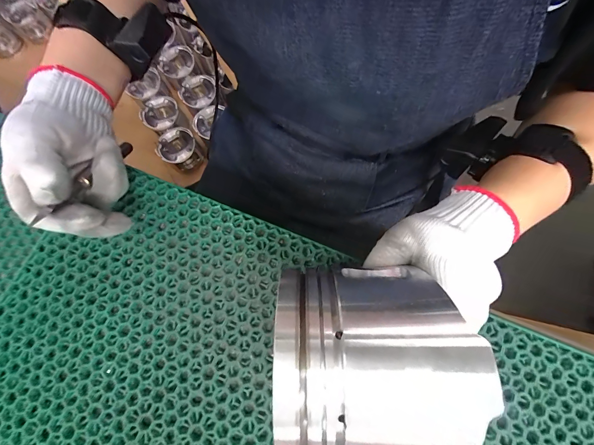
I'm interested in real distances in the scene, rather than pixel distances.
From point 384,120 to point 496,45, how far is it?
0.08m

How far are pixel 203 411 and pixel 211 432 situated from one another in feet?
0.05

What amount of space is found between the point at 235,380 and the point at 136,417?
3.29 inches

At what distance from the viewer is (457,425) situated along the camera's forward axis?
5.10 inches

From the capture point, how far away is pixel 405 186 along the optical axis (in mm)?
368

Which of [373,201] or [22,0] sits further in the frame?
[22,0]

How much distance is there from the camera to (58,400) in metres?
0.23

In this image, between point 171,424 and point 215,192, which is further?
point 215,192

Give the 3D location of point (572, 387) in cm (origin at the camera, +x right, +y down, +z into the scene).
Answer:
(21.9, 13.1, 21.9)

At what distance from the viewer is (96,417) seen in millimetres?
224

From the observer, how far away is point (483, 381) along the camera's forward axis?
12.9 centimetres

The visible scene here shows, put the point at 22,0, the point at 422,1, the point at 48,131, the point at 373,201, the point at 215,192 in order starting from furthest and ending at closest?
the point at 22,0 > the point at 215,192 > the point at 373,201 > the point at 48,131 > the point at 422,1

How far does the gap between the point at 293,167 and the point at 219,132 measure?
0.661 ft

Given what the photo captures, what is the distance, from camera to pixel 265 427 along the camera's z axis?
0.22 m

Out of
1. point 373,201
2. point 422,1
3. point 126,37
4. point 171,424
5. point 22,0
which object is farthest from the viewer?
point 22,0

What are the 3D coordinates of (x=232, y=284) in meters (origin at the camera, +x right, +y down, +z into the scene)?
(-0.058, 0.056, 0.249)

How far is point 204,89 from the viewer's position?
0.88 meters

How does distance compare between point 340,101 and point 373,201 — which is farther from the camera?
point 373,201

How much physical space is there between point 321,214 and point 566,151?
10.36 inches

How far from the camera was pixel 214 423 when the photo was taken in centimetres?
22.1

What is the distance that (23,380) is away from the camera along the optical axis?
231 mm

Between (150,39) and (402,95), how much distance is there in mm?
239

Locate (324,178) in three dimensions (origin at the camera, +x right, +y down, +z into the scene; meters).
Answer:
(0.034, -0.054, 0.341)
